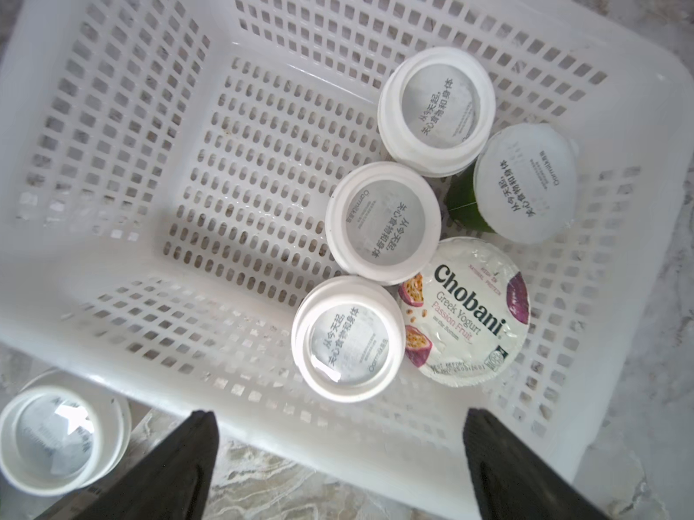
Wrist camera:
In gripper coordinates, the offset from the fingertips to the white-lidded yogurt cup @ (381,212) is 2.3 cm to the right, 3.1 cm up and 11.3 cm forward.
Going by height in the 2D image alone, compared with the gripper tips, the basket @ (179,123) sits higher.
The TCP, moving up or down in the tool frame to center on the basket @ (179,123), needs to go 7.4 cm up.
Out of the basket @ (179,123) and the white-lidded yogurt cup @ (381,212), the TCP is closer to the white-lidded yogurt cup.
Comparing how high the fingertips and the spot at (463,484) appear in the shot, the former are higher.
